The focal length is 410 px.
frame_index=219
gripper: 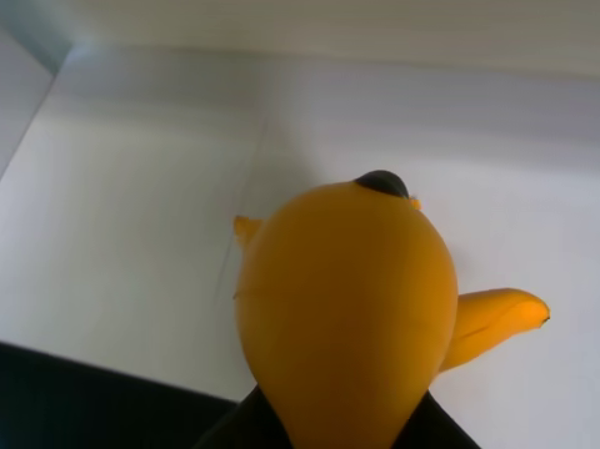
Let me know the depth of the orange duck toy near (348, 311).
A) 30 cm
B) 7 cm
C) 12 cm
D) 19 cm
B)
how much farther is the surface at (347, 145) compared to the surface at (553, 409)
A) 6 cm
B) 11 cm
A)
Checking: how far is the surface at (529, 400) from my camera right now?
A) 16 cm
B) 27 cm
A)
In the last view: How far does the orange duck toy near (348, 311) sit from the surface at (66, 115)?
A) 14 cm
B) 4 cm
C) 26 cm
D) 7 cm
C)
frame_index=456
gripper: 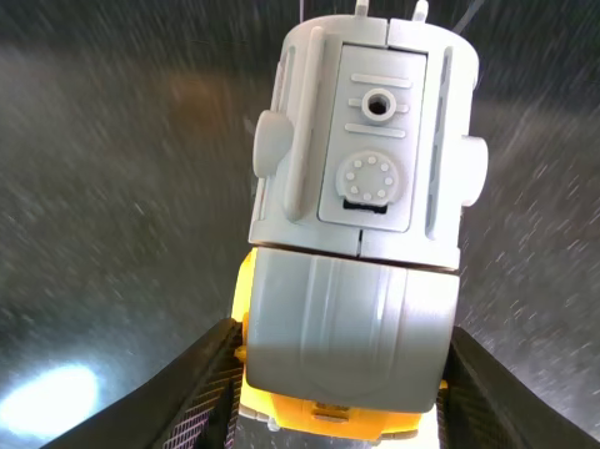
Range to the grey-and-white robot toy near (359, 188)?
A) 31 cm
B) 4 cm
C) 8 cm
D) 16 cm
C)
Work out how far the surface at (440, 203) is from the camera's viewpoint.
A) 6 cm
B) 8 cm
B)
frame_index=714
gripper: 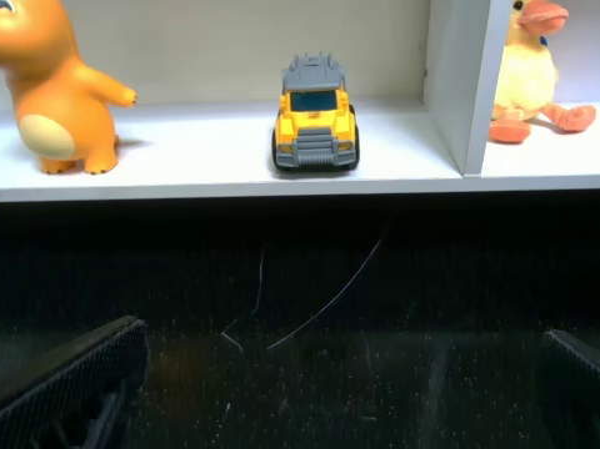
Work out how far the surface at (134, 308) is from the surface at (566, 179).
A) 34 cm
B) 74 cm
A)
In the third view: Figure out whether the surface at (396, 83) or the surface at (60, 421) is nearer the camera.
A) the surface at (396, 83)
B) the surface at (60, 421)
B)
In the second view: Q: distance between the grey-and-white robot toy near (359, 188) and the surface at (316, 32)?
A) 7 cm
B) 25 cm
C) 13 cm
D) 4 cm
D)
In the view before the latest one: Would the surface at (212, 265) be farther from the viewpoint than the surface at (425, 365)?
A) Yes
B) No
A)
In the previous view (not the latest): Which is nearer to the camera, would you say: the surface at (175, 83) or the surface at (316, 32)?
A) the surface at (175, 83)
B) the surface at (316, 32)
B)
